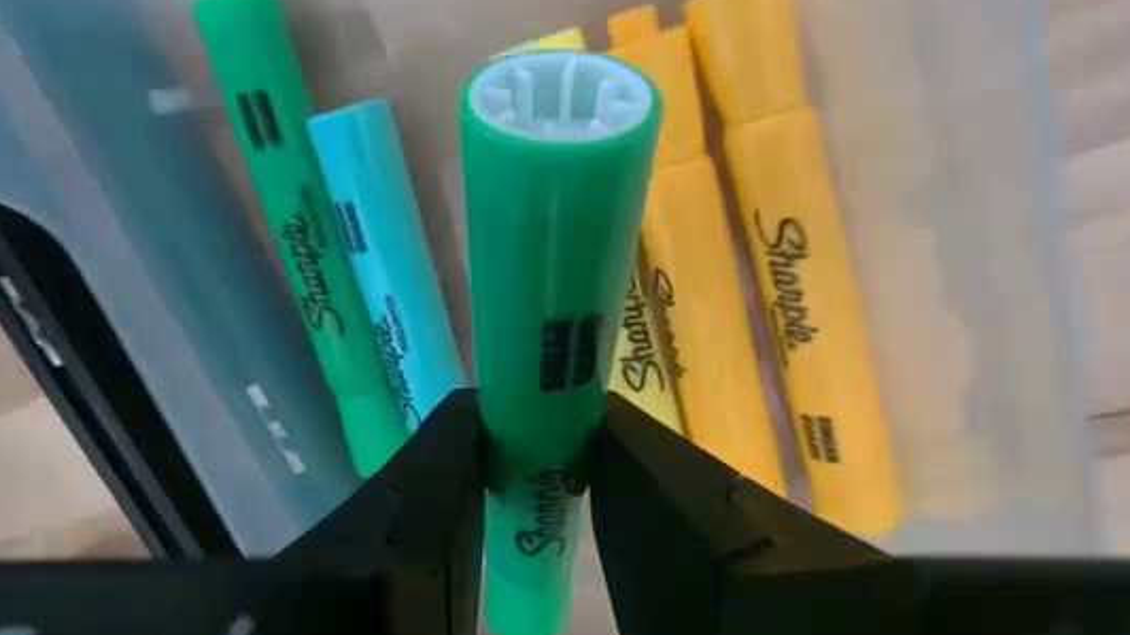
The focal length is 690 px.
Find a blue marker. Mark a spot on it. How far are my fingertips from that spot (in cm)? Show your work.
Where the fingertips would meet: pixel (541, 427), depth ≈ 11.0 cm
Blue marker: pixel (355, 141), depth ≈ 13.7 cm
Forward = object depth − fingertip depth = 13.7 − 11.0 = 2.7 cm
Right of the fingertips ≈ -3.4 cm
Down from the fingertips ≈ -5.2 cm
Total distance = √(forward² + right² + down²) = √(2.7² + (-3.4)² + (-5.2)²) = 6.8 cm
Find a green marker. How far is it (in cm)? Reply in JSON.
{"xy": [559, 107], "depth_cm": 6.5}
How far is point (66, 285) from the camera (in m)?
0.186
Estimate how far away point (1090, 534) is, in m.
0.156
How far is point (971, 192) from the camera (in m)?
0.135
